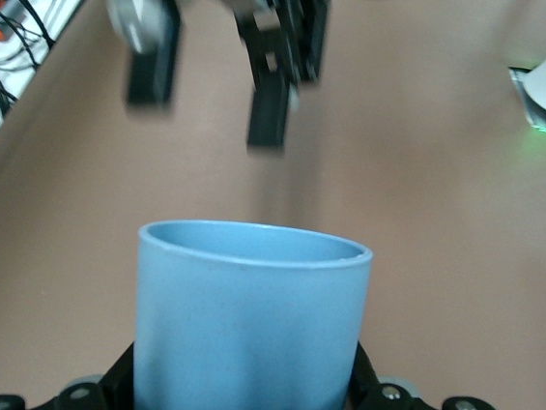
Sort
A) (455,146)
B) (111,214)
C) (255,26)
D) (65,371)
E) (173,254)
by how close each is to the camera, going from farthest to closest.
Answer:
(455,146), (111,214), (65,371), (255,26), (173,254)

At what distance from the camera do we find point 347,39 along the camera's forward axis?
2.586 feet

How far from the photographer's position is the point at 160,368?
10.5cm

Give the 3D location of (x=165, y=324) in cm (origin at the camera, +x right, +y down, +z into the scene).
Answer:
(-2.9, 3.2, 10.1)

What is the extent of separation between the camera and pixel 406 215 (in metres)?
0.574

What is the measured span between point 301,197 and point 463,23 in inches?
26.56

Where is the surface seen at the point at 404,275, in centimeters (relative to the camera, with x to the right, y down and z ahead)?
(18.2, 9.7, 51.9)

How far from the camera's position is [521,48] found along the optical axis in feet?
2.838

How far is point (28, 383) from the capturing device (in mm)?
392

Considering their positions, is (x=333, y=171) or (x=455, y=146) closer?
(x=333, y=171)

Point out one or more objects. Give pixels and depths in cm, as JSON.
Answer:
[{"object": "cup", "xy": [248, 336], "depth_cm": 9.6}]

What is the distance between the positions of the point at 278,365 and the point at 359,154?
55.9 cm

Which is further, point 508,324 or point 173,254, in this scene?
point 508,324

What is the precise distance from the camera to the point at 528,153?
2.240 feet

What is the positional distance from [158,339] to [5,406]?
45 millimetres

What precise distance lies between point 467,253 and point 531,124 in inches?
14.26

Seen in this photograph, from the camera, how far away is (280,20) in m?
0.257

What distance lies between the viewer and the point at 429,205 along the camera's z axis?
0.589 metres
